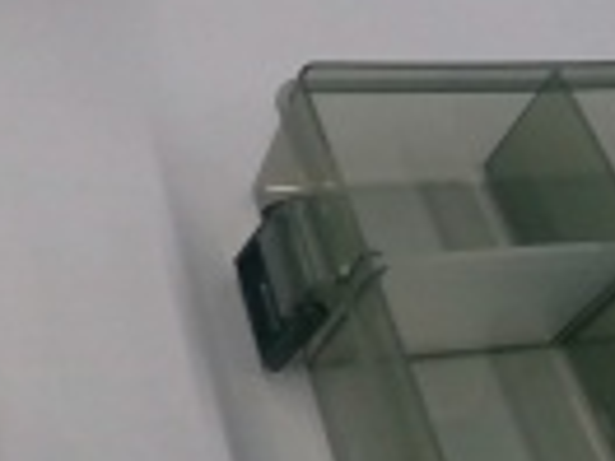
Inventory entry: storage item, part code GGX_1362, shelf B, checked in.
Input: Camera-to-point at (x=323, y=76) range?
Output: Approx. 21.6 cm
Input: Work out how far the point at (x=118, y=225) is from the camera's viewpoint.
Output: Approx. 22.9 cm
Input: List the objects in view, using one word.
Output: Organizer
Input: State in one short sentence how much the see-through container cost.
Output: I can't tell its price from the photo.
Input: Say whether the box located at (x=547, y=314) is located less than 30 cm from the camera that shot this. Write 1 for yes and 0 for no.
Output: 1
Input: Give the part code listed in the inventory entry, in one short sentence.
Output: The part code is GGX_1362.
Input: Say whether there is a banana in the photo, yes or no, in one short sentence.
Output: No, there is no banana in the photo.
